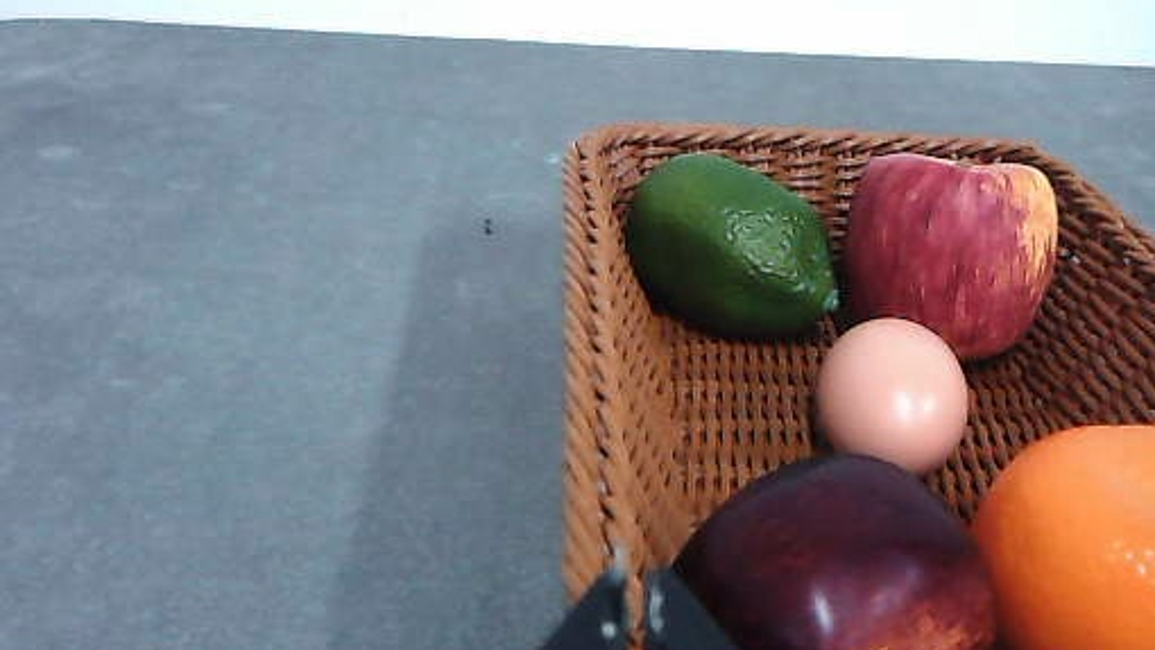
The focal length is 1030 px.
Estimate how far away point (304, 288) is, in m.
0.41
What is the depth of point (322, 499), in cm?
30.6
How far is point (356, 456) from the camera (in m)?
0.32
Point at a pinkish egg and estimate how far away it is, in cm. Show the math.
Location: (888, 392)
Endpoints: (818, 370), (968, 414)
Size in pixels = sqrt((968 - 818)^2 + (414 - 370)^2) = 156 px
Actual size ≈ 4.5 cm
Depth = focal length * actual size / size in pixels = 1030 * 4.5 / 156 = 29.7 cm
